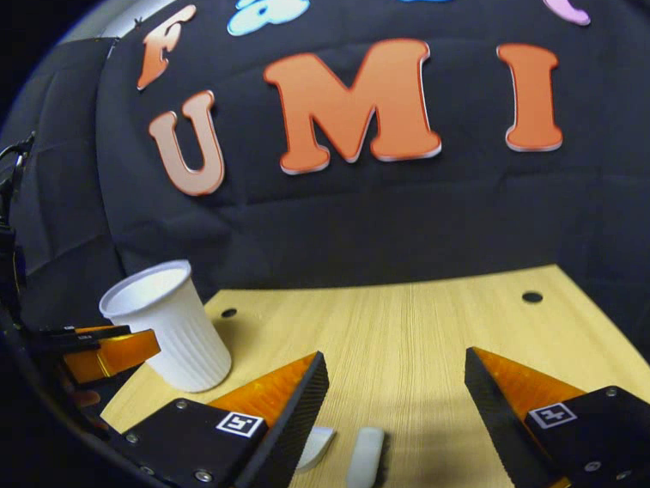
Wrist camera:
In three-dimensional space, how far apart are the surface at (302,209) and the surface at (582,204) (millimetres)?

572

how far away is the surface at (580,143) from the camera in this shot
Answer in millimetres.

308

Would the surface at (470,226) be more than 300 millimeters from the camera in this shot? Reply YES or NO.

YES

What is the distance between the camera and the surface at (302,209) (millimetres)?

524

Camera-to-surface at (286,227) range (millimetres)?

554

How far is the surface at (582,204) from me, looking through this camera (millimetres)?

363

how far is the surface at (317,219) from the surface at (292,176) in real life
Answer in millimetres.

105

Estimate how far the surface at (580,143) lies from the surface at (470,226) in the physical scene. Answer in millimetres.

299

